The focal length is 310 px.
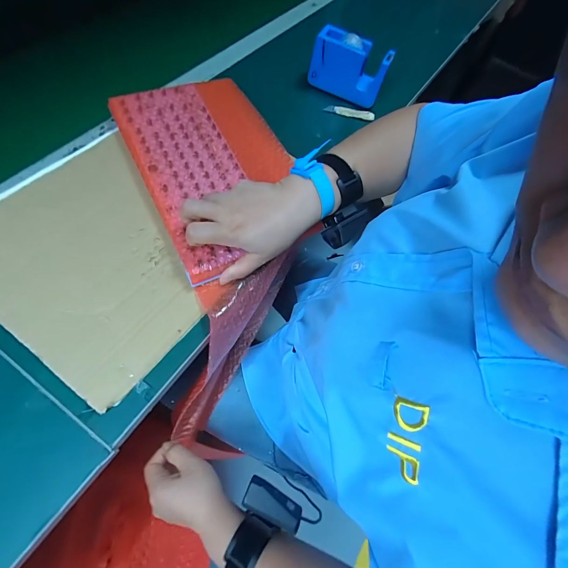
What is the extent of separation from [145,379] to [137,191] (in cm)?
24.5

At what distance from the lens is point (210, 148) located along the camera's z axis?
0.427m

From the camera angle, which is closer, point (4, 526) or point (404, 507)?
point (404, 507)

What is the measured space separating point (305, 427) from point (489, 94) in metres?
1.757

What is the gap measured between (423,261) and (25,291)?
404 millimetres

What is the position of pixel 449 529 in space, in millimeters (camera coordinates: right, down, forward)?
(85, 126, 157)

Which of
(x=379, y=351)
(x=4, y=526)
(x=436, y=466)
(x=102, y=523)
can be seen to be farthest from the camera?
(x=102, y=523)

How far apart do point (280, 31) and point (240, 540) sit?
858mm

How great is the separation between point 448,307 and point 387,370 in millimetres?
60

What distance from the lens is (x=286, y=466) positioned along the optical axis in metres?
0.507

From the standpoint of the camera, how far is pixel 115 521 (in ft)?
2.200

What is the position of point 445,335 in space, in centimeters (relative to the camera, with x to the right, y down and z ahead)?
(10.2, 3.2, 19.3)

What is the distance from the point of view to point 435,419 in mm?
178

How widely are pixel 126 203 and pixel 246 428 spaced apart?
15.32 inches

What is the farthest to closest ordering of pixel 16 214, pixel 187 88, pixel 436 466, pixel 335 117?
pixel 335 117 > pixel 187 88 > pixel 16 214 > pixel 436 466

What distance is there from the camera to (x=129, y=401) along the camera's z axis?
30.9cm

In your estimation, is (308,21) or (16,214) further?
(308,21)

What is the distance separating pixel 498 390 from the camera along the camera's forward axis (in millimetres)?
157

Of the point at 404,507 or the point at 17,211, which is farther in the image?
the point at 17,211

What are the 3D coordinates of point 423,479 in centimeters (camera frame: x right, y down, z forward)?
(7.9, 11.0, 17.3)

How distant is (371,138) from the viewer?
387 millimetres

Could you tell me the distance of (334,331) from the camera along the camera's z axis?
10.05 inches

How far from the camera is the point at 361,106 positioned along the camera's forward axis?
55.3 cm
